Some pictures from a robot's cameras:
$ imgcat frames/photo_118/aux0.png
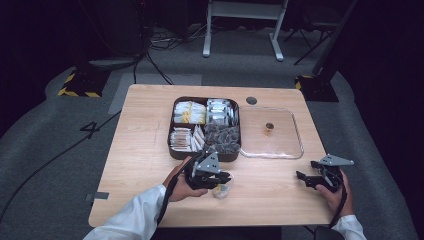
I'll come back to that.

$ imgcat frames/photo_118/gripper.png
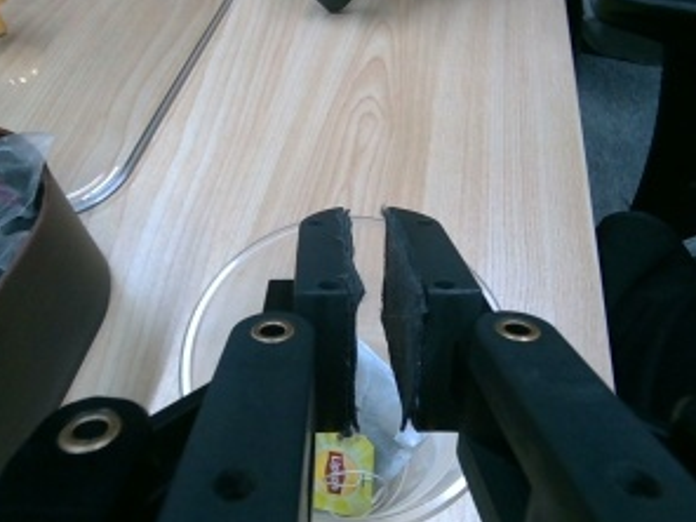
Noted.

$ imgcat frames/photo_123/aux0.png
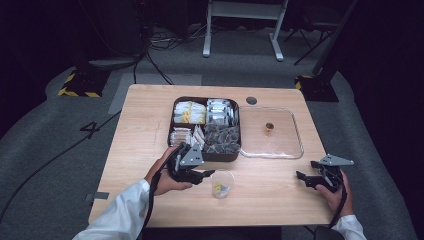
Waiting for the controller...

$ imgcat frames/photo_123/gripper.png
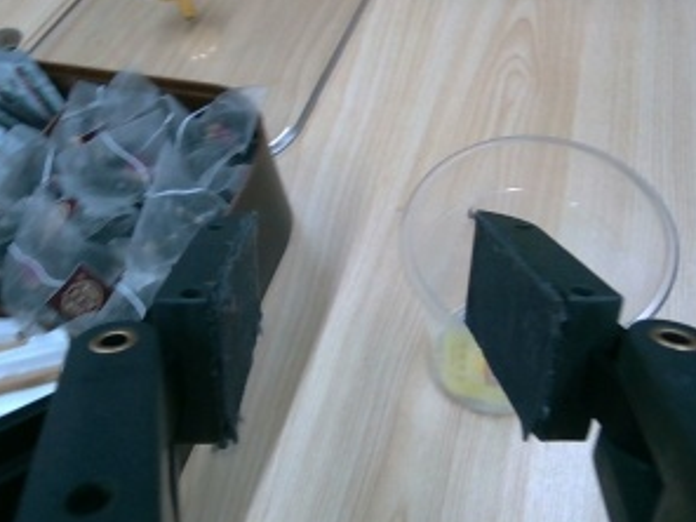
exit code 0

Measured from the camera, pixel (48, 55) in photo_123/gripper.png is 38.0 centimetres away.
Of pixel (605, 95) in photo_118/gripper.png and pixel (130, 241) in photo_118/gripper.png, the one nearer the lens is pixel (130, 241) in photo_118/gripper.png.
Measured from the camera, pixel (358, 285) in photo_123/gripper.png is 24.4 centimetres away.
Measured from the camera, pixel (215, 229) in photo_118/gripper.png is 24.0 centimetres away.
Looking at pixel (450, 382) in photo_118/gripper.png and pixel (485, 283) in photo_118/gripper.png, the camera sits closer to pixel (450, 382) in photo_118/gripper.png.
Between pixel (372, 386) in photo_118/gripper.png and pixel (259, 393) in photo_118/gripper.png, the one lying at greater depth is pixel (372, 386) in photo_118/gripper.png.
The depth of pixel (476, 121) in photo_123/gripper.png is 29.1 centimetres.
